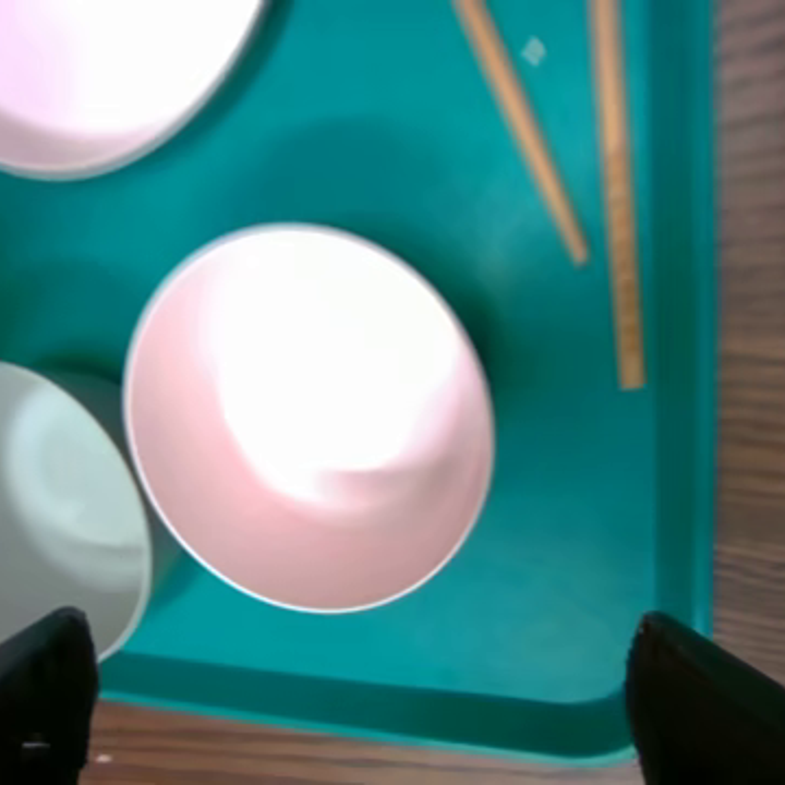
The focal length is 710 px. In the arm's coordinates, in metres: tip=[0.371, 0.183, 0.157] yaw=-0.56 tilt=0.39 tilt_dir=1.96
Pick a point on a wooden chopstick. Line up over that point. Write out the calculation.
Wooden chopstick: at (609, 99)
Spot straight below the gripper: (493, 422)
Gap right in the image ~ 0.027 m
Gap up in the image ~ 0.095 m
Image right, in the arm's axes = (cos(yaw), sin(yaw)) = (cos(-0.56), sin(-0.56)) = (0.847, -0.531)
Image up, in the arm's axes = (-sin(yaw), cos(yaw)) = (0.531, 0.847)
Move = gap right * image right + gap up * image up = 0.027 * (0.847, -0.531) + 0.095 * (0.531, 0.847) = (0.073, 0.066) m
Target = tip + move = (0.371, 0.183) + (0.073, 0.066) = (0.444, 0.249) m
Length of the move = sqrt(0.073**2 + 0.066**2) = 0.098 m
Lined up already (within 0.02 m)? 0.098 >= 0.02, so no
